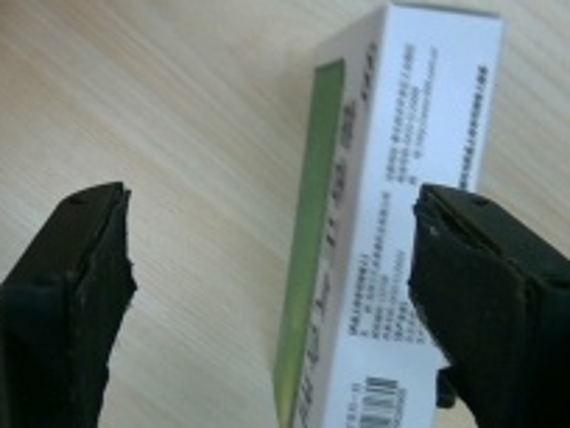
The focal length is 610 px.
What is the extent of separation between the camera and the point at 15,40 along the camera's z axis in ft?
0.726

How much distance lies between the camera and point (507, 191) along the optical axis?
0.254 m

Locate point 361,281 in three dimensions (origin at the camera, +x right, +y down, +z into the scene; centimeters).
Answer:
(1.8, 1.6, 15.4)

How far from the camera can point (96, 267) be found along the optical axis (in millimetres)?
79

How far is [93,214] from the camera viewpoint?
88mm

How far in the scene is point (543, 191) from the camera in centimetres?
25.5

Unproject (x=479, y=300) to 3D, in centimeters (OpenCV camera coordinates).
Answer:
(2.6, 1.2, 8.6)

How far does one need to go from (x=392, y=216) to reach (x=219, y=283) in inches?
4.46

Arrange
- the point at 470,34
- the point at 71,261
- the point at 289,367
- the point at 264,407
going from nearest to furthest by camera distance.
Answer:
the point at 71,261 < the point at 470,34 < the point at 289,367 < the point at 264,407

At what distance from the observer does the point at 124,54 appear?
227 mm

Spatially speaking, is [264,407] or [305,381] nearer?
[305,381]

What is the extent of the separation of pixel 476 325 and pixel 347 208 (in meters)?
0.076

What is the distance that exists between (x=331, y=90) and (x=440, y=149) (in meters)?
0.059

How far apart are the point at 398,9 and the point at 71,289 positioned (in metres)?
0.107

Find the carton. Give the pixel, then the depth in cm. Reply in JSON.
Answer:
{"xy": [386, 244], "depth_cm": 15.3}

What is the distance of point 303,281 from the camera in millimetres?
211

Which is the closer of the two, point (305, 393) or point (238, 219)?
point (305, 393)

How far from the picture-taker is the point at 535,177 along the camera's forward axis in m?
0.253
